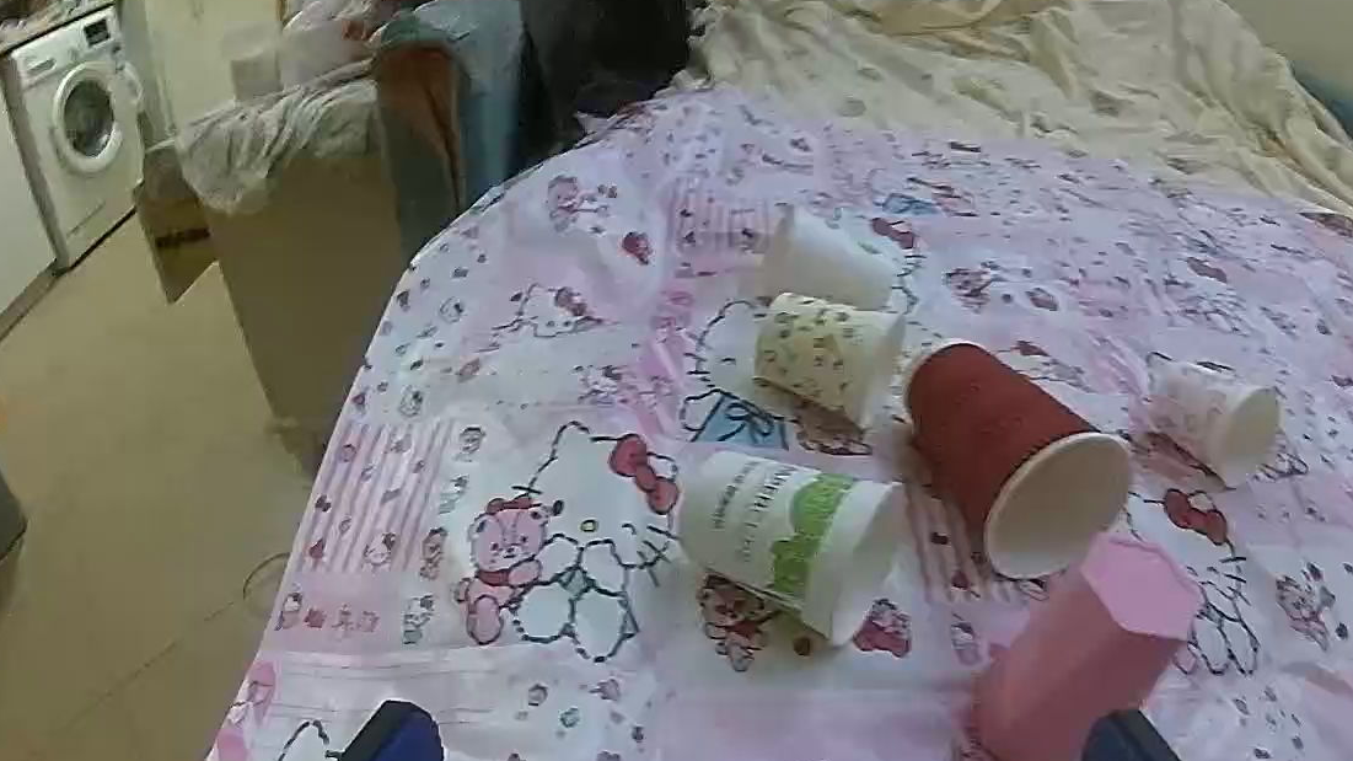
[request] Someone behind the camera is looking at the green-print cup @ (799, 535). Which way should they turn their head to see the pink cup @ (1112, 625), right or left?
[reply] right
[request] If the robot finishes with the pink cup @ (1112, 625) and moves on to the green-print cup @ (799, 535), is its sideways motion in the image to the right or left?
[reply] left
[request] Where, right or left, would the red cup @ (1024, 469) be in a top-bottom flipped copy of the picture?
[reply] right
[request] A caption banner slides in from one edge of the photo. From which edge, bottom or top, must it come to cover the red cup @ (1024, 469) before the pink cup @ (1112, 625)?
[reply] top
